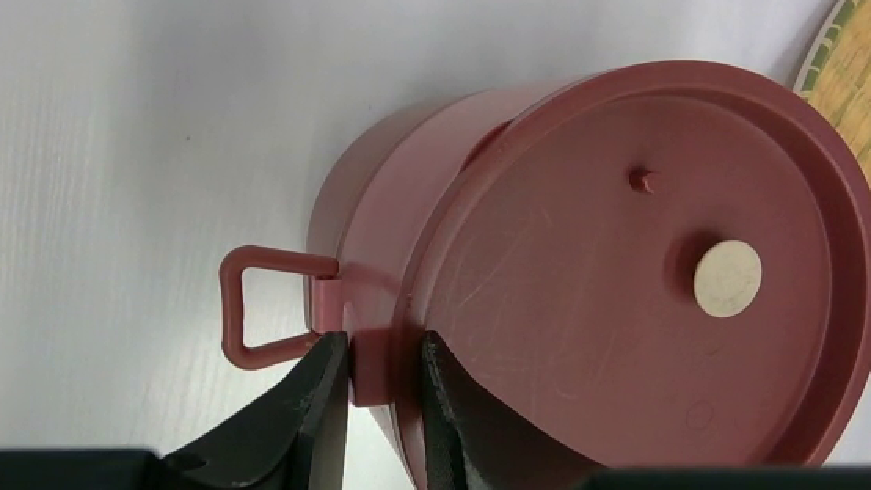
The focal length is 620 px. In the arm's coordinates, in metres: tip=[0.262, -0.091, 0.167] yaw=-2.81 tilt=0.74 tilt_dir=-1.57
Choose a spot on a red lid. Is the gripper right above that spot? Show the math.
Red lid: at (573, 236)
Going straight down, the gripper lands at: (380, 346)
Offset right in the image ≈ 0.048 m
Offset up in the image ≈ 0.026 m
Image right, in the arm's axes = (cos(yaw), sin(yaw)) = (cos(-2.81), sin(-2.81)) = (-0.946, -0.326)
Image up, in the arm's axes = (-sin(yaw), cos(yaw)) = (0.326, -0.946)
Move = offset right · image right + offset up · image up = 0.048 · (-0.946, -0.326) + 0.026 · (0.326, -0.946) = (-0.037, -0.040) m
Goal = tip + move = (0.262, -0.091) + (-0.037, -0.040) = (0.225, -0.131) m
Distance to move = √((-0.037)² + (-0.040)²) = 0.054 m
Lined up (within 0.02 m)? 0.054 ≥ 0.02, so no
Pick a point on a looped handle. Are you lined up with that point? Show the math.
Looped handle: at (262, 258)
Going straight down, the gripper lands at: (380, 346)
Offset right in the image ≈ -0.023 m
Offset up in the image ≈ 0.015 m
Image right, in the arm's axes = (cos(yaw), sin(yaw)) = (cos(-2.81), sin(-2.81)) = (-0.946, -0.326)
Image up, in the arm's axes = (-sin(yaw), cos(yaw)) = (0.326, -0.946)
Move = offset right · image right + offset up · image up = -0.023 · (-0.946, -0.326) + 0.015 · (0.326, -0.946) = (0.027, -0.007) m
Goal = tip + move = (0.262, -0.091) + (0.027, -0.007) = (0.289, -0.098) m
Distance to move = √(0.027² + (-0.007)²) = 0.028 m
Lined up (within 0.02 m)? 0.028 ≥ 0.02, so no
